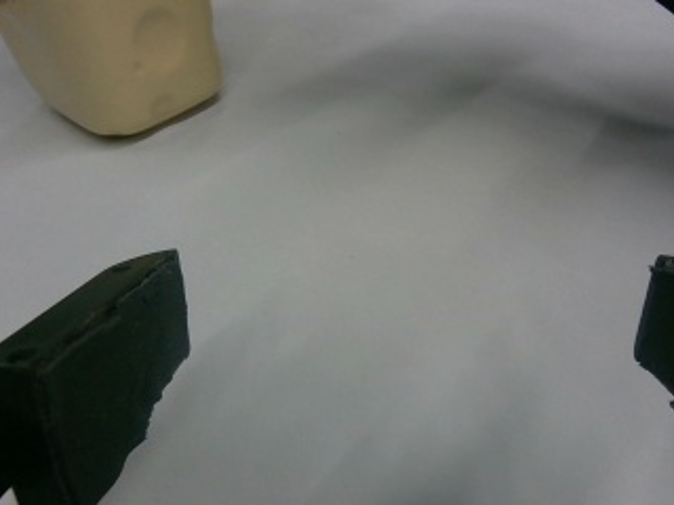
Input: Determine whether the surface at (150, 451) is positioned at a distance of less than 6 cm from the camera.
Output: no
Input: Estimate the distance between the camera and the surface at (106, 466).
Output: 6.5 cm
Input: How far from the camera would you say the surface at (175, 78) is?
Output: 24.0 cm
Input: Next, the distance between the surface at (106, 466) and the surface at (668, 440).
Output: 16.3 cm
Input: Check which of the surface at (622, 247) and the surface at (668, 440) is farther from the camera.
Output: the surface at (622, 247)
Input: The surface at (13, 28) or the surface at (595, 304): which one is nearer the camera?
Output: the surface at (595, 304)
Input: I'd like to know the distance between the surface at (622, 247) and the surface at (150, 451).
Output: 20.5 cm
